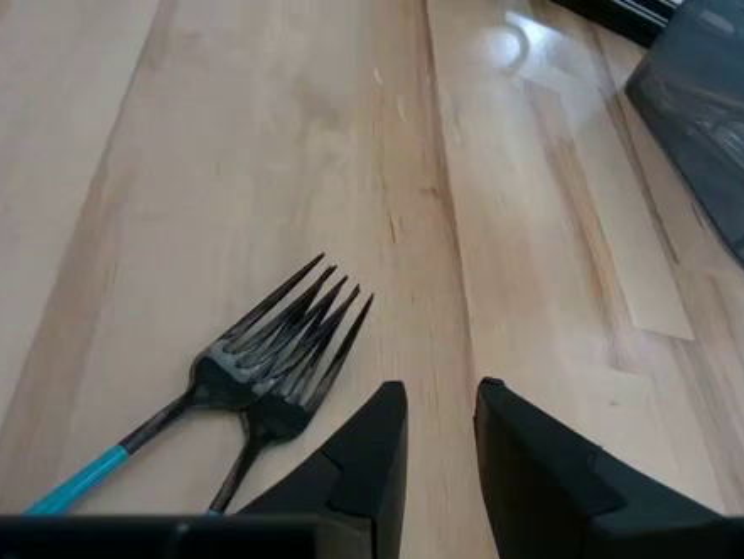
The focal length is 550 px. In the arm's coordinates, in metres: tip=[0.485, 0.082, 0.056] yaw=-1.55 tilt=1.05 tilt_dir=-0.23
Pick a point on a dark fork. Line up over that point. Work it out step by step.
Dark fork: pixel (265, 353)
Spot straight below the gripper: (342, 495)
Gap right in the picture ≈ -0.029 m
Gap up in the picture ≈ 0.038 m
Picture right, in the arm's axes = (cos(yaw), sin(yaw)) = (cos(-1.55), sin(-1.55)) = (0.021, -1.000)
Picture up, in the arm's axes = (-sin(yaw), cos(yaw)) = (1.000, 0.021)
Move = gap right × picture right + gap up × picture up = -0.029 × (0.021, -1.000) + 0.038 × (1.000, 0.021) = (0.037, 0.030) m
Target = tip + move = (0.485, 0.082) + (0.037, 0.030) = (0.522, 0.112) m
Distance to move = √(0.037² + 0.030²) = 0.048 m
Lined up to begin with (within 0.02 m)? 0.048 ≥ 0.02, so no
